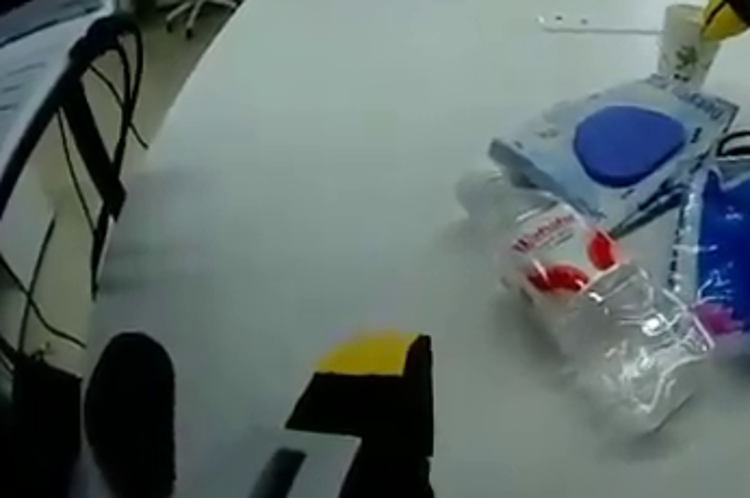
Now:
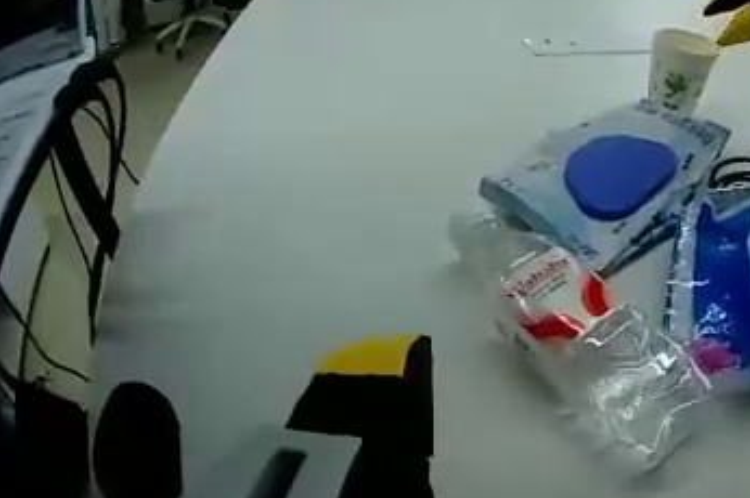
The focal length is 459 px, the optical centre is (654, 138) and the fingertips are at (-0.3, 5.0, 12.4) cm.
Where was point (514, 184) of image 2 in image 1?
[524, 148]
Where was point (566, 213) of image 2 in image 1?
[575, 177]
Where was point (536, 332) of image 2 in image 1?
[540, 284]
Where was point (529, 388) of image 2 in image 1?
[533, 345]
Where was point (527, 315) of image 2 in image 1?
[533, 267]
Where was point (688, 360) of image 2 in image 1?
[691, 320]
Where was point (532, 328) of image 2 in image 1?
[536, 279]
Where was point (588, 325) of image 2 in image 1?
[592, 279]
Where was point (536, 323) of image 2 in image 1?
[541, 276]
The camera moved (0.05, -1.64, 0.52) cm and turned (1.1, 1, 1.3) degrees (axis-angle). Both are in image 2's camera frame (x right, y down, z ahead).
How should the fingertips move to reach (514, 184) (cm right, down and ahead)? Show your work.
In image 1: (524, 148)
Lens distortion: small
With the camera's turn undone = (524, 148) rotated by (-1.1, -1, -1.3) degrees = (516, 160)
Parallax in y = 160 − 184 = -24 px
Pixels from centre = 160 − 138 = 22 px
Depth = (focal length × move down − pixels from centre × move ahead) ÷ parallax = (459 × (-1.64) − 22 × 0.52) ÷ (-24) = (-752.76 − 11.44) ÷ (-24) = -764.2 ÷ (-24) = 31.8 cm
Right of the camera ≈ -10.1 cm
Down from the camera ≈ 3.3 cm
Offset = (right, down, depth) − fingertips = (-10.1, 3.3, 31.8) − (-0.3, 5.0, 12.4) = (-9.8, -1.7, 19.4) cm
Between the fingers? no
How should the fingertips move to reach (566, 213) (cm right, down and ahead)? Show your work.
In image 1: (575, 177)
Lens distortion: small
With the camera's turn undone = (575, 177) rotated by (-1.1, -1, -1.3) degrees = (568, 188)
Parallax in y = 188 − 213 = -25 px
Pixels from centre = 188 − 138 = 50 px
Depth = (focal length × move down − pixels from centre × move ahead) ÷ parallax = (459 × (-1.64) − 50 × 0.52) ÷ (-25) = (-752.76 − 26) ÷ (-25) = -778.76 ÷ (-25) = 31.2 cm
Right of the camera ≈ -6.1 cm
Down from the camera ≈ 5.2 cm
Offset = (right, down, depth) − fingertips = (-6.1, 5.2, 31.2) − (-0.3, 5.0, 12.4) = (-5.8, 0.2, 18.8) cm
Between the fingers? no
